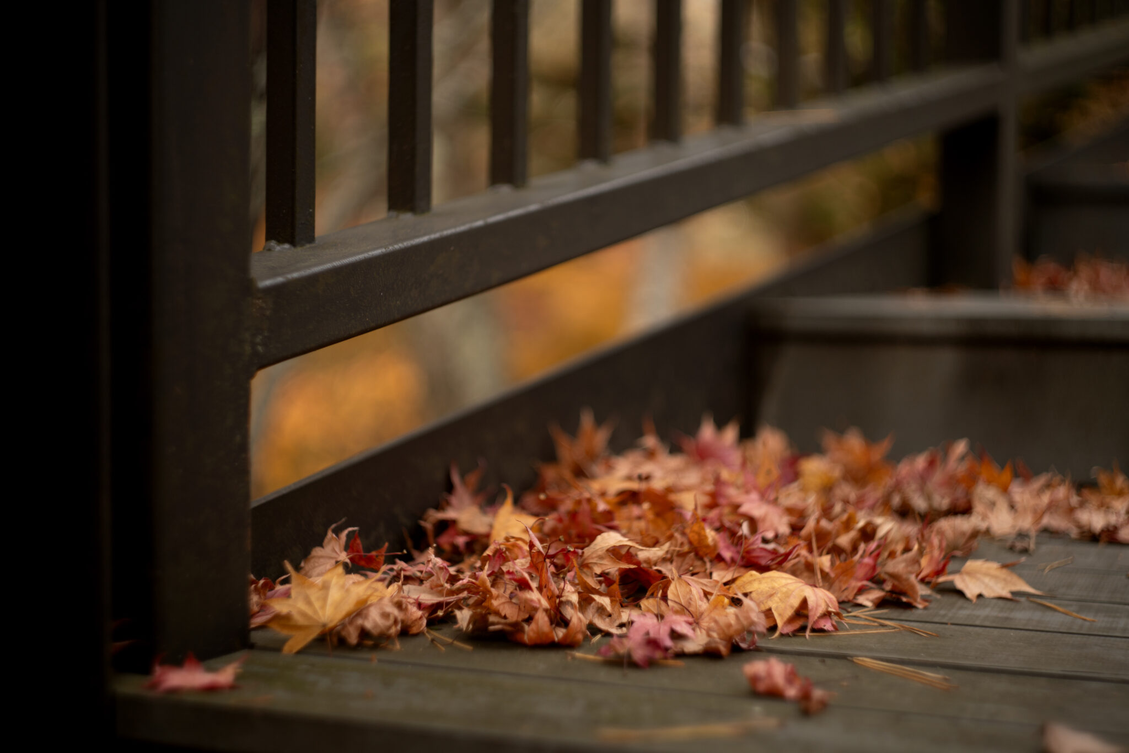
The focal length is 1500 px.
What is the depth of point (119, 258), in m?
0.741
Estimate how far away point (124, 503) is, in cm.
74.8
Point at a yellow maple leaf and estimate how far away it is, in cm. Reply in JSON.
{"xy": [320, 604], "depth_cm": 79.4}
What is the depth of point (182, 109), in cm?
74.4
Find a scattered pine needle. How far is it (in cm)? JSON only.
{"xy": [687, 731], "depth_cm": 68.3}
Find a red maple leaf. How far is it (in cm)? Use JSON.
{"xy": [192, 675], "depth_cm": 72.5}
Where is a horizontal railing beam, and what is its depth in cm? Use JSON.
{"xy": [579, 213], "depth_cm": 107.1}
